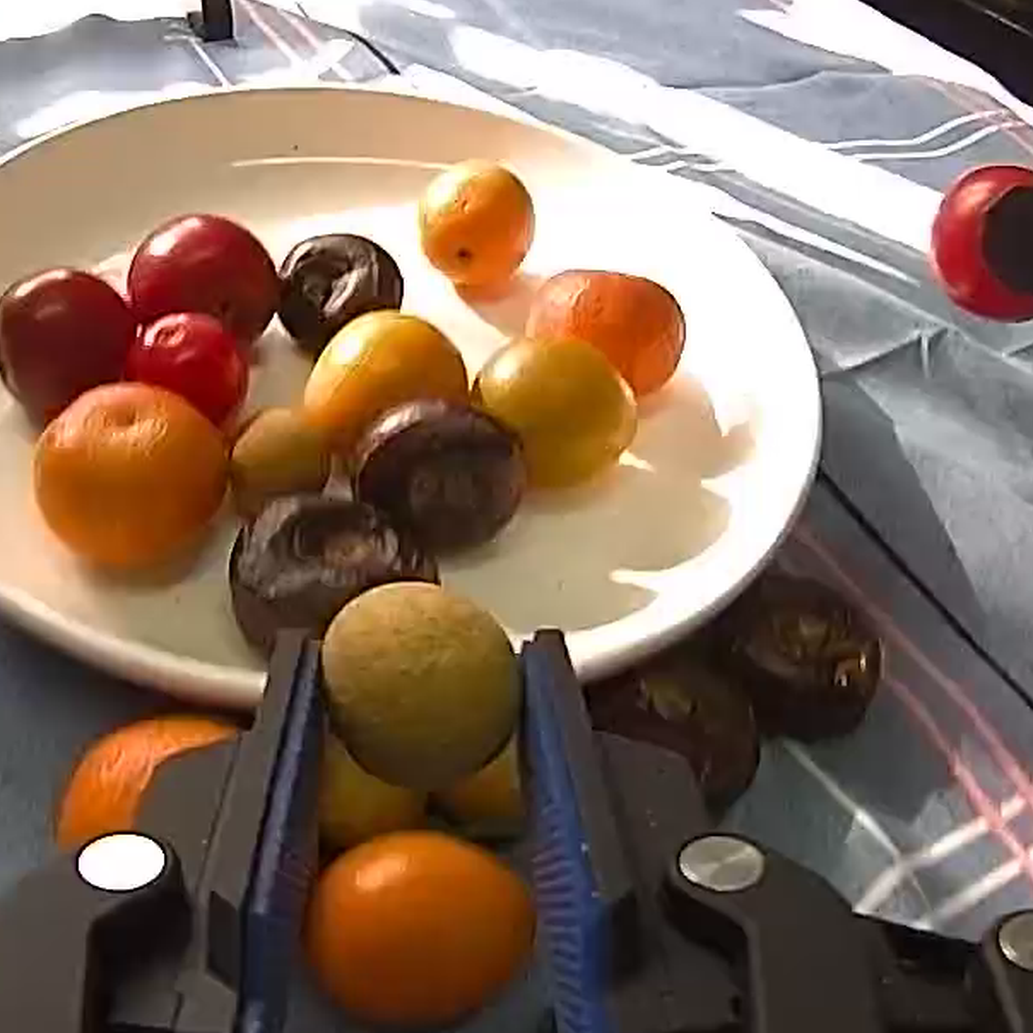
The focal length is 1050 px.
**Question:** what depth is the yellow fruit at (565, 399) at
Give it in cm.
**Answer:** 24.9

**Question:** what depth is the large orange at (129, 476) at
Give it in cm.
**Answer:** 21.5

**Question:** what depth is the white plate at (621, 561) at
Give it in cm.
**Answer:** 24.9

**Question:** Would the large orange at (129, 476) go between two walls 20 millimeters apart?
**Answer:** Nope.

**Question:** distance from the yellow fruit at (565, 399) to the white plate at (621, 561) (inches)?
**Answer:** 1.6

